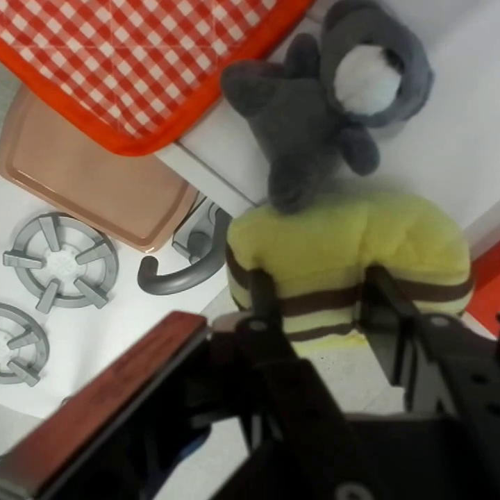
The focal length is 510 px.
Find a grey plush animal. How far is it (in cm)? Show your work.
Pixel: (346, 85)
Opposite edges: (259, 144), (422, 46)
Span in pixels = √((422 - 259)² + (144 - 46)²) = 190 px
True span ≈ 5.5 cm
Depth = focal length · true span / span in pixels = 510 · 5.5 / 190 = 14.8 cm
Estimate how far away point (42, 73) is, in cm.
17.6
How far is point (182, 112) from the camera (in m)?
0.179
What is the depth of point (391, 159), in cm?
19.4
